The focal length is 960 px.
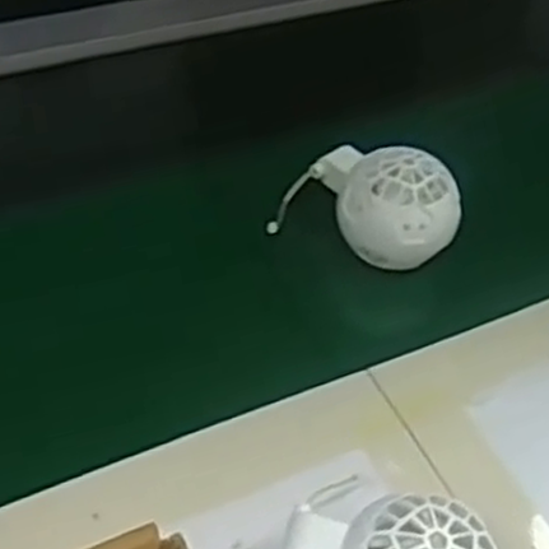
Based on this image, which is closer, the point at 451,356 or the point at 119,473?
the point at 119,473

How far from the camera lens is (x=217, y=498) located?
406mm

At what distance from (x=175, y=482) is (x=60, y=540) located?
50mm

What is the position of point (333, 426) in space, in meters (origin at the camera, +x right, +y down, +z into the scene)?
(0.027, 0.068, 0.436)

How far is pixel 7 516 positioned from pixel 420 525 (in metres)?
0.165

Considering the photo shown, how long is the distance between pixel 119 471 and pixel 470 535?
14.8 centimetres

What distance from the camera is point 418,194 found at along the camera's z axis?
0.482 meters

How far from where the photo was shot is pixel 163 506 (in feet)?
1.323

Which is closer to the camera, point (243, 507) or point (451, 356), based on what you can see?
point (243, 507)

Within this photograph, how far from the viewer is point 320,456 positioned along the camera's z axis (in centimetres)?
42.6

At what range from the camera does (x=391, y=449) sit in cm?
43.1

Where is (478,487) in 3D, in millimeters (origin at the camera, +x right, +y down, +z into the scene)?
(89, 93, 420)

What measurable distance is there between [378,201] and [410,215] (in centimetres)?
1.8

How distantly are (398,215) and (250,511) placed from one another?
16.8 cm

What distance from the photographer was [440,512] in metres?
0.348

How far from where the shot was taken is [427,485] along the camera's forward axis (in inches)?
16.51

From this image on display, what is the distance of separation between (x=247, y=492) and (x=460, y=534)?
0.103 meters

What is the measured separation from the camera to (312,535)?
0.363 m

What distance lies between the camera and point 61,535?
394mm

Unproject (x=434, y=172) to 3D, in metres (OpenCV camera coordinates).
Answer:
(0.082, -0.052, 0.487)
